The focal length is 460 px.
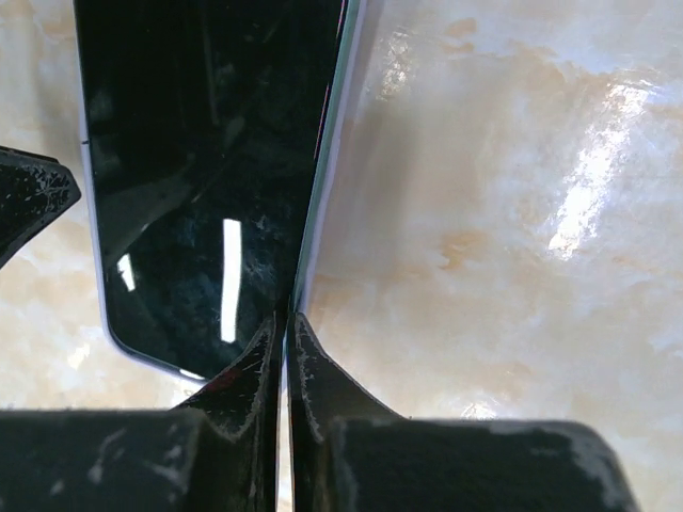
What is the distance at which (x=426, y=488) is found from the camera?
0.031 m

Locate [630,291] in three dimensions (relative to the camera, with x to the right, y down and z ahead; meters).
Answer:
(0.081, 0.010, 0.137)

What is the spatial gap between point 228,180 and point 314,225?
30mm

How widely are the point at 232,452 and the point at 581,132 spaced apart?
4.64 inches

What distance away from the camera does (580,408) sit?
155 millimetres

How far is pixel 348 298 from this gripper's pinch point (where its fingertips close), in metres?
0.023

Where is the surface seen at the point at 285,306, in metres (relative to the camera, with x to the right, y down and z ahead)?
(-0.019, 0.017, 0.155)

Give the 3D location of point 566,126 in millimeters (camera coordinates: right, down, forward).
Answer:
(57, -33, 123)

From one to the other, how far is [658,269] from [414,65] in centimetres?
8.6

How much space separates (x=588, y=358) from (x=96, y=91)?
17.4 cm

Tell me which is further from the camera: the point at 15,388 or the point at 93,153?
the point at 15,388

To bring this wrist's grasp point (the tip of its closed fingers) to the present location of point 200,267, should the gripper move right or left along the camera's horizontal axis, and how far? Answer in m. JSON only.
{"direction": "left", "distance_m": 0.031}

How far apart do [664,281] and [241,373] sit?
0.117 metres

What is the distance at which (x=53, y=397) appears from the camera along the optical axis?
21.5 centimetres

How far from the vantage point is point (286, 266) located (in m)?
0.148

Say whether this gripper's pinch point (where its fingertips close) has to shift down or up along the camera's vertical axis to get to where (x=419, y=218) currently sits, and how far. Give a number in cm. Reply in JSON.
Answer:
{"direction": "up", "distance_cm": 3.3}

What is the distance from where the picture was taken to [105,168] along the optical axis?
0.149 metres

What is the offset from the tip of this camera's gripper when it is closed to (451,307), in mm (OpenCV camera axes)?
(53, -5, 2)

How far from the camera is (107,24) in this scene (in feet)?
0.428

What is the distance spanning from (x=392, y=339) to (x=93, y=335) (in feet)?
0.422

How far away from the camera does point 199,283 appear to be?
0.518 ft

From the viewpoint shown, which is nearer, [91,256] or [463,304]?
[463,304]

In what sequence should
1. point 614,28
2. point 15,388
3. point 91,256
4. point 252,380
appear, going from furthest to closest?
point 15,388
point 91,256
point 614,28
point 252,380

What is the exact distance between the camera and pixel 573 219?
13.2 centimetres

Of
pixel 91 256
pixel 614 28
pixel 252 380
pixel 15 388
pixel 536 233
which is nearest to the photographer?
pixel 252 380

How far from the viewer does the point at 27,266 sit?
0.600ft

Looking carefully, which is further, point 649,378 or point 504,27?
point 649,378
